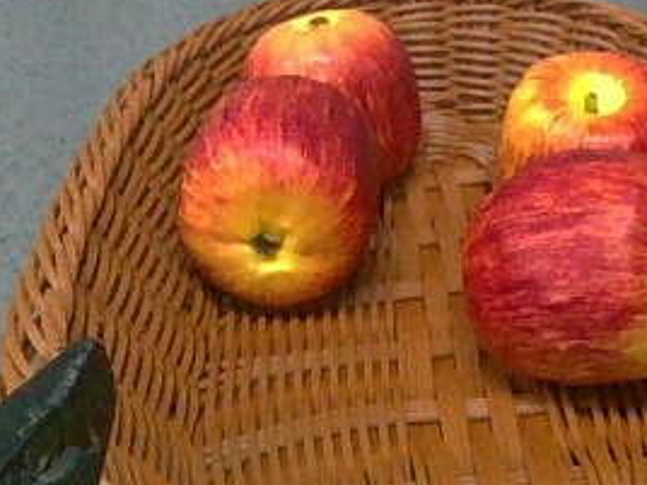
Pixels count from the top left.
camera-to-point (527, 341) distance ... 265mm
point (382, 343) camera range ... 315mm
distance from camera to point (90, 167) ... 310mm
distant one of point (546, 25), point (585, 90) ... point (546, 25)
point (471, 445) depth (from camera) ... 277mm
